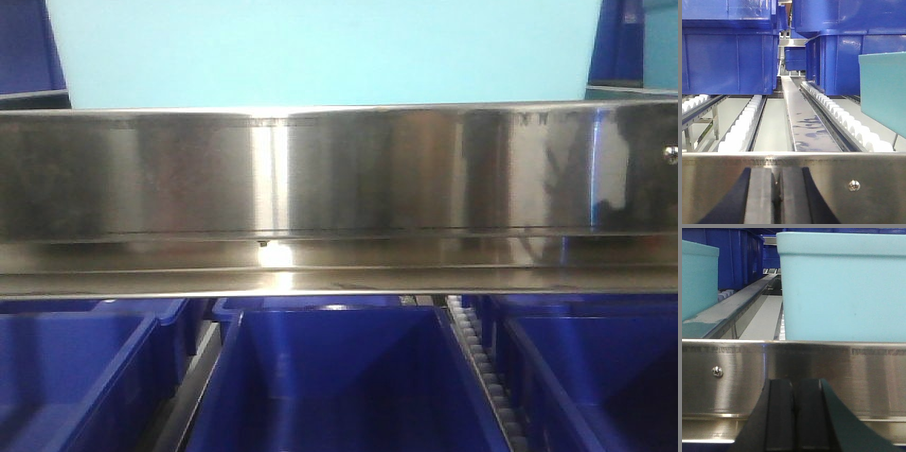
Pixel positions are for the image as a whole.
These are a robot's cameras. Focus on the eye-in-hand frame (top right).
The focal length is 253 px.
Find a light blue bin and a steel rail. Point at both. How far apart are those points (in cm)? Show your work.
Light blue bin: at (903, 97), depth ≈ 31.1 cm
Steel rail: at (869, 195), depth ≈ 20.1 cm
Difference across the image ≈ 11.7 cm
Depth difference = 31.1 - 20.1 = 11.0 cm
Distance = √(difference across the image² + depth difference²) = √(11.7² + 11.0²) = 16.1 cm
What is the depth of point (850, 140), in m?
0.35
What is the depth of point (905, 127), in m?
0.30
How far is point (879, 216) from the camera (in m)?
0.20
